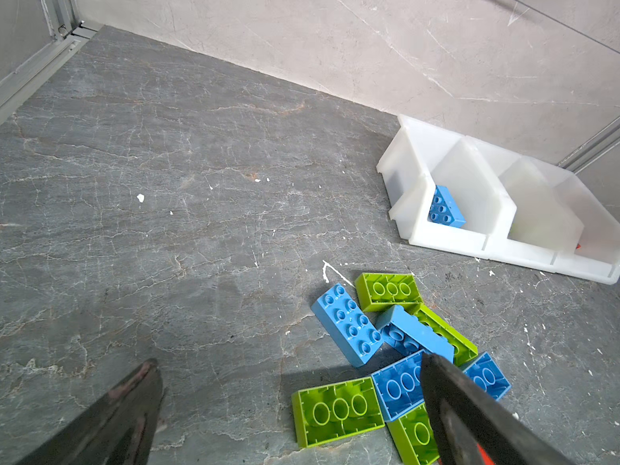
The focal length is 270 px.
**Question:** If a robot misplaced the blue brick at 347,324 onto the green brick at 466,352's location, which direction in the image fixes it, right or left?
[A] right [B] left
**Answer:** B

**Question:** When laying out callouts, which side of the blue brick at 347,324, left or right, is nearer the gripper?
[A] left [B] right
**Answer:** A

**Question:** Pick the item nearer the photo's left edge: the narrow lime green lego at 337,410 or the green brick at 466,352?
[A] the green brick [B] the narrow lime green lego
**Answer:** B

